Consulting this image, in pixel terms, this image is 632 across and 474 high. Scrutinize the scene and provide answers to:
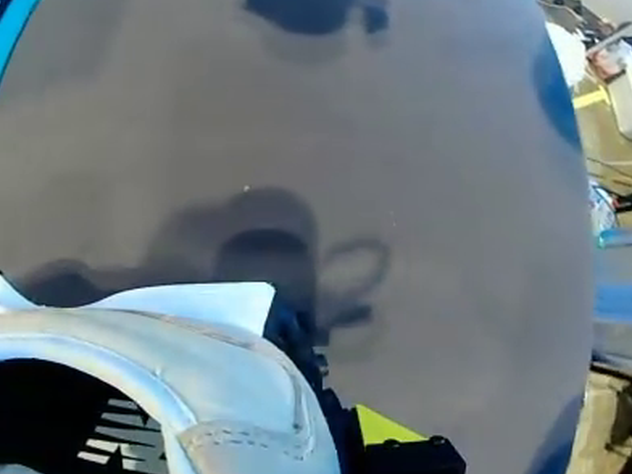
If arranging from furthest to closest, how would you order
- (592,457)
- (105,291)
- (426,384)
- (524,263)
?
(592,457) → (524,263) → (426,384) → (105,291)

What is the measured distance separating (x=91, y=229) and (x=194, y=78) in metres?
0.141

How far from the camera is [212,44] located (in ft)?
0.810

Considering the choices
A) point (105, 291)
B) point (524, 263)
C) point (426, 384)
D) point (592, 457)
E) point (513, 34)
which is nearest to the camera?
point (105, 291)

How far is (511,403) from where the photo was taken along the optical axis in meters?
0.252

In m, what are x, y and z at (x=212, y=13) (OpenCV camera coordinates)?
(-0.094, -0.205, 0.251)

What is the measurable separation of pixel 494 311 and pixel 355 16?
11.57 inches

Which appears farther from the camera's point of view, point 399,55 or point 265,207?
point 399,55

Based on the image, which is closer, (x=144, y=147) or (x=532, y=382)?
(x=144, y=147)

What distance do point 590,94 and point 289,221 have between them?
2121mm

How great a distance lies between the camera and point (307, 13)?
0.263 m

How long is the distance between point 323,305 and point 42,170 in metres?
0.259

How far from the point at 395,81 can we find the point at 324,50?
0.215 feet

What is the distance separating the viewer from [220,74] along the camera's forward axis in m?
0.245

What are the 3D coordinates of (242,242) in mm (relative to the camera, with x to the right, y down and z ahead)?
(-51, 3, 233)

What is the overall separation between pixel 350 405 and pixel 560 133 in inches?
13.92

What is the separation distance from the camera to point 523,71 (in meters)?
0.297

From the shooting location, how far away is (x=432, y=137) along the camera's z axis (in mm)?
266

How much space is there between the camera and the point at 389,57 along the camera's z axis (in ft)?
0.884

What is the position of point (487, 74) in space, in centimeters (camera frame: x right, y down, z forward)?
(17.0, -17.0, 28.6)

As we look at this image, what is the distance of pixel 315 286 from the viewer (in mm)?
237

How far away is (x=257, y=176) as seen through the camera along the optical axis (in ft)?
0.787
